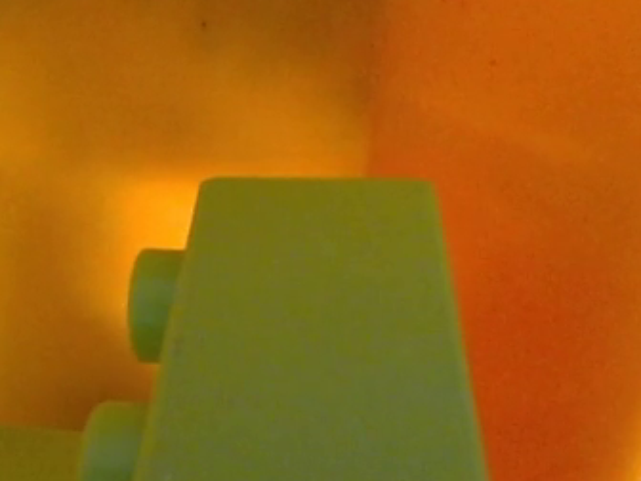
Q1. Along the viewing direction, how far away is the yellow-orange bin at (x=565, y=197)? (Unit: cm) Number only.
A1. 9

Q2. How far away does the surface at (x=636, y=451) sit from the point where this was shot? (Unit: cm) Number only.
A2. 8

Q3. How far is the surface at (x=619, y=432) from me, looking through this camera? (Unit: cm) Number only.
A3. 8

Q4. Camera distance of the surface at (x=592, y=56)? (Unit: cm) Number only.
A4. 8

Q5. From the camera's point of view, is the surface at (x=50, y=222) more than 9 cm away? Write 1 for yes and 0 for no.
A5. 1

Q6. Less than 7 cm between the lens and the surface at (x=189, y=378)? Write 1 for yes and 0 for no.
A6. 1

